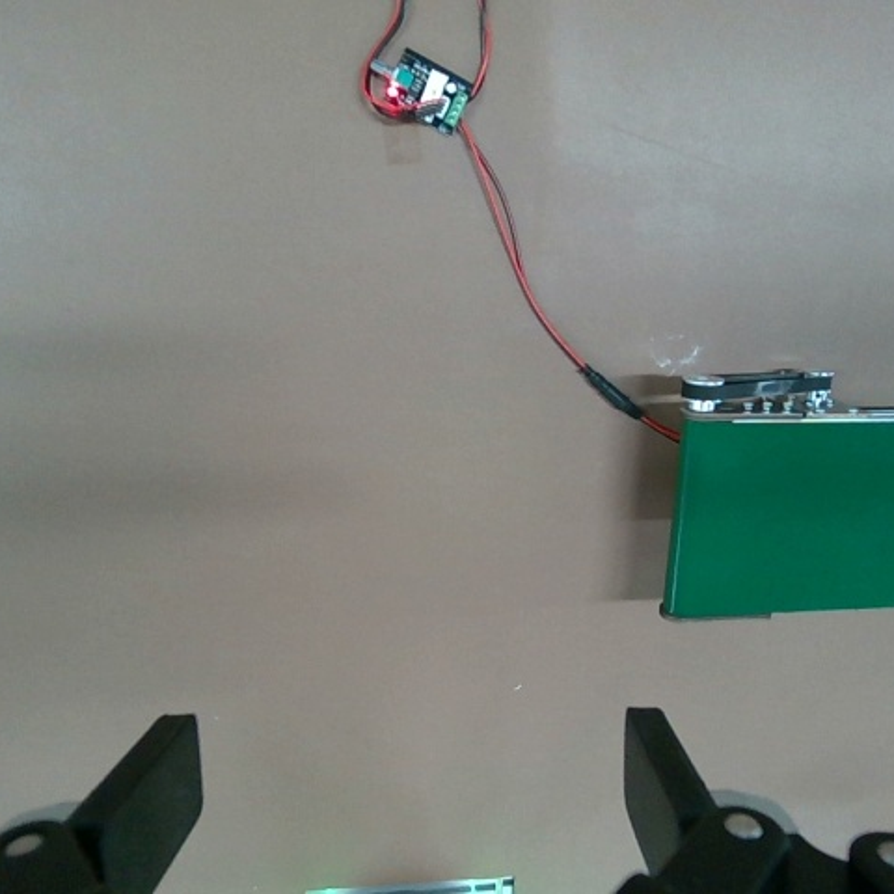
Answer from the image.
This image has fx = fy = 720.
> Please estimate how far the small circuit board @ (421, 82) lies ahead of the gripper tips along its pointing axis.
Approximately 32.4 centimeters.
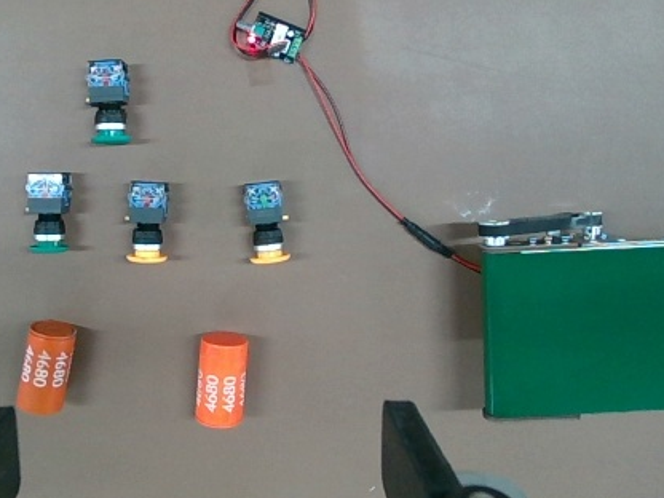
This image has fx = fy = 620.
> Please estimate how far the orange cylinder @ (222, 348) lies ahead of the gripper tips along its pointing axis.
Approximately 40.7 centimeters.
